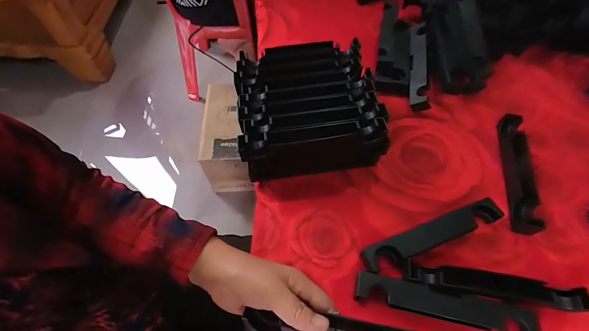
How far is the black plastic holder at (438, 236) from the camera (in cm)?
37.9
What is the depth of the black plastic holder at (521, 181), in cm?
43.3
